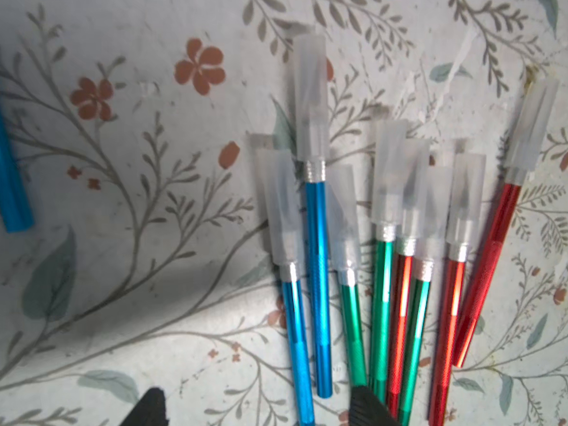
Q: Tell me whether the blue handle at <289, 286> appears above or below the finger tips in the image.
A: Above
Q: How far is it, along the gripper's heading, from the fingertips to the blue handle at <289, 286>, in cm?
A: 4.2cm
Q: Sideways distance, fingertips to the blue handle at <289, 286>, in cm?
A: Right by 1.4cm
